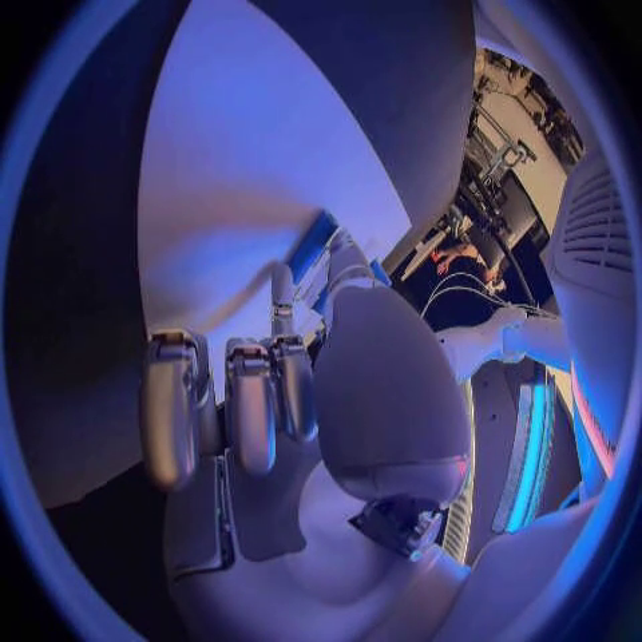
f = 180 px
What's the depth to the point at [238, 234] in centimetres? Number only.
8.9
what is distance of the point at [320, 170] to the camera
(in centimetres) Number only.
9.1
Depth of the point at [434, 186] from the viewer in centimetres? Number only.
23.7
Can you tell how far the point at [285, 187] is from the camera in centimetres? Number only.
8.6
Say the depth of the point at [260, 123]. (in centimetres) Number only.
5.3
Find the distance between the point at [228, 206] and the camera. (in centimetres) Number only.
7.2
How far is the point at [320, 170] to the point at [285, 187] in centimetres? Number only.
2.3
